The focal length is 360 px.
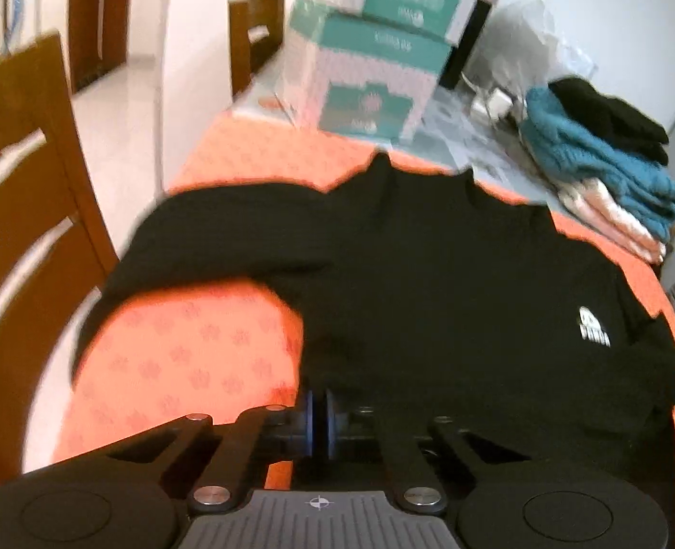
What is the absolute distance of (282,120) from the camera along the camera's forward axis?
15.52 inches

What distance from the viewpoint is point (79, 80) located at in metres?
1.99

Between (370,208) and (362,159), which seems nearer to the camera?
(370,208)

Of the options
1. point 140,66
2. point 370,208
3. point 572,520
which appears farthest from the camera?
point 140,66

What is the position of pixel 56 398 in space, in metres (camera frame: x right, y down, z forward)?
(-0.807, 0.339, 0.750)

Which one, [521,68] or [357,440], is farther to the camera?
[521,68]

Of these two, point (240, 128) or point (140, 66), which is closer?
point (240, 128)

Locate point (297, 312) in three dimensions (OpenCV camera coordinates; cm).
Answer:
(-2.4, 2.2, 21.2)

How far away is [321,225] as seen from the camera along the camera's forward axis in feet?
0.83

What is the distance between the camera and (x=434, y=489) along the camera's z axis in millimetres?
58

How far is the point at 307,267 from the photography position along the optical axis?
0.740 ft

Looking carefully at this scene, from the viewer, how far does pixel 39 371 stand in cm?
30.2

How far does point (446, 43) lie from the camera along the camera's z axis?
1.130ft

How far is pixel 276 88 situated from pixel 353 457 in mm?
476

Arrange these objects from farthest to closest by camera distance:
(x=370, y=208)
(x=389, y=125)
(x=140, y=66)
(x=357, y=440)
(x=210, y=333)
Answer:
(x=140, y=66)
(x=389, y=125)
(x=370, y=208)
(x=210, y=333)
(x=357, y=440)

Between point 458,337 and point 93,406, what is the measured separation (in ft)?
0.74

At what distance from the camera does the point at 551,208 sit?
48.8cm

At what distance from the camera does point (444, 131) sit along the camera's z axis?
542 mm

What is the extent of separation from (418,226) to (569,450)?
0.714 feet

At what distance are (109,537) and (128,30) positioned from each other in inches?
146.70

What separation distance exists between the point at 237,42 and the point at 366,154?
0.34m

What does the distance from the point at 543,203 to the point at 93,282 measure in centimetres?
60.2

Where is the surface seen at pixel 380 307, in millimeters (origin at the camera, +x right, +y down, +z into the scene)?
(27, 21, 223)
